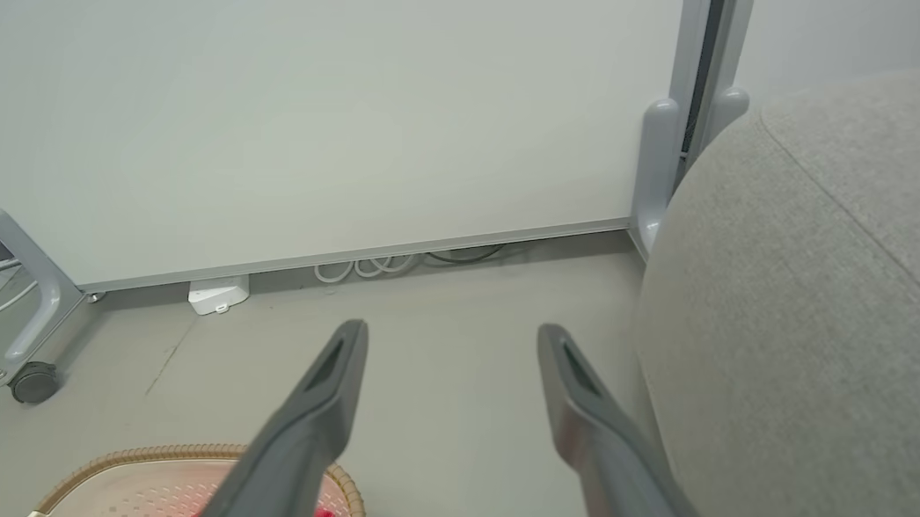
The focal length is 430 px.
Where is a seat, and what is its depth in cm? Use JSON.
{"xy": [844, 309], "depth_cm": 16.6}
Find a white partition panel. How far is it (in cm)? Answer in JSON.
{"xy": [291, 131], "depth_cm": 53.4}
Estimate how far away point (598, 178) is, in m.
0.578
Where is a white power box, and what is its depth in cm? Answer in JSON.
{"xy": [219, 294], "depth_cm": 73.0}
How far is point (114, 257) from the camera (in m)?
0.678
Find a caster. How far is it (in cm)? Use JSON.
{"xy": [34, 382], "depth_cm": 63.5}
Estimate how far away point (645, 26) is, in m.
0.448
